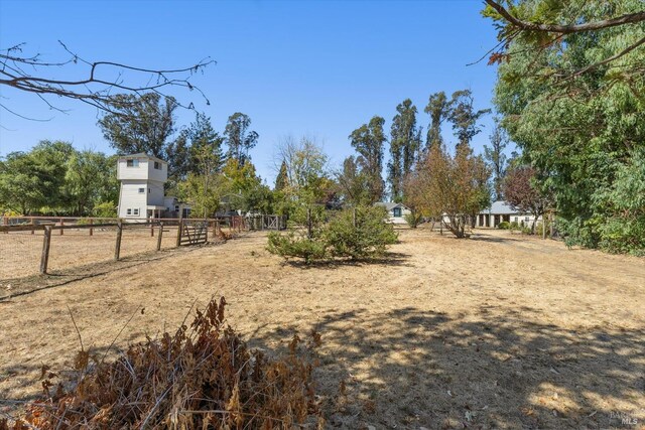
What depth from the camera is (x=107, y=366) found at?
2.15 metres

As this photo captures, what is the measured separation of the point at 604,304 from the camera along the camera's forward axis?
5.86m

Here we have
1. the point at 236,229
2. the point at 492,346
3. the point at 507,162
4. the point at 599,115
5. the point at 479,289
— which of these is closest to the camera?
the point at 492,346

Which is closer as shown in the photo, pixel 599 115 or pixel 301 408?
pixel 301 408

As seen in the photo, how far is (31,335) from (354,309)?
3.98 m

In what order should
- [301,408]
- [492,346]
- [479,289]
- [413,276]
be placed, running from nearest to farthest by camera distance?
[301,408] → [492,346] → [479,289] → [413,276]

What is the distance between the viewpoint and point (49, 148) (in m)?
39.1

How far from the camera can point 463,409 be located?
276cm

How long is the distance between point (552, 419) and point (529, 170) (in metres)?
35.6

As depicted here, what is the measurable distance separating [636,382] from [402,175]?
5831cm

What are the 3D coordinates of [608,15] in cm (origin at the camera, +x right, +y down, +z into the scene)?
(953, -666, 1199)

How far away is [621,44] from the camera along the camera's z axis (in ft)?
36.8

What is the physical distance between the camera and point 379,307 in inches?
217

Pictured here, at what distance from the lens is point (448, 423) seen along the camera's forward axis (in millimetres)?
2590

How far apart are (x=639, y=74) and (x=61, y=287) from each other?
857 centimetres

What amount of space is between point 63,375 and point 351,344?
2681 mm

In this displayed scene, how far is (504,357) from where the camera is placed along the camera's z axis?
366cm

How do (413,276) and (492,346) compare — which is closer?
(492,346)

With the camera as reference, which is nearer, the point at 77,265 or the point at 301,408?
the point at 301,408

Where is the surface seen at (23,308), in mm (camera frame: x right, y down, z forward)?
(-4229, 1326, 5086)

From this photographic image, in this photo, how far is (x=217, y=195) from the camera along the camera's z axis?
29.7 m

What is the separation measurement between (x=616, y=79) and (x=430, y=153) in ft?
58.3

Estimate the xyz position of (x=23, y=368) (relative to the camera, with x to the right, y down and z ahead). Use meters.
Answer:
(-2.73, 1.40, 3.29)
